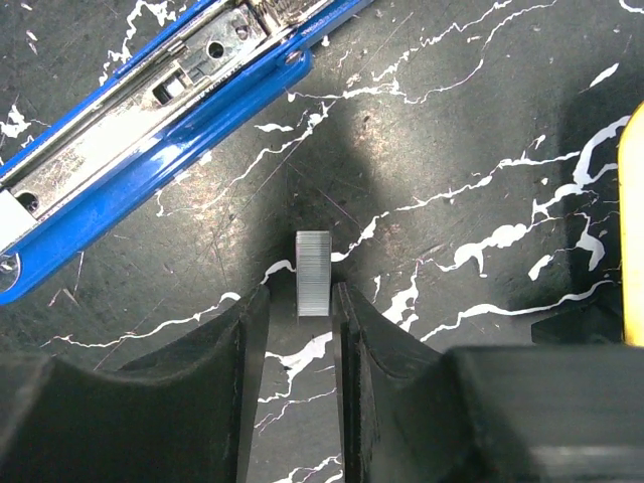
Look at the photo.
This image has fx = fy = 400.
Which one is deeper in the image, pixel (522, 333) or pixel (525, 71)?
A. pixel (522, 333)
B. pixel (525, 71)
A
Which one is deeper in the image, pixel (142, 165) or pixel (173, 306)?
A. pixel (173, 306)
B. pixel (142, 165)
A
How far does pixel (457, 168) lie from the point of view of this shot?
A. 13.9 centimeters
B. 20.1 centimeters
A
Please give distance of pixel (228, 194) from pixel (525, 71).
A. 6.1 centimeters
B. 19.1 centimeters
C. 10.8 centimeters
C
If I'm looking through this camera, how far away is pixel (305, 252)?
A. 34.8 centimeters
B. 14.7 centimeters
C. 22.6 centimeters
B
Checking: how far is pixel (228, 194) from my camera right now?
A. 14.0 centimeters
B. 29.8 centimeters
A
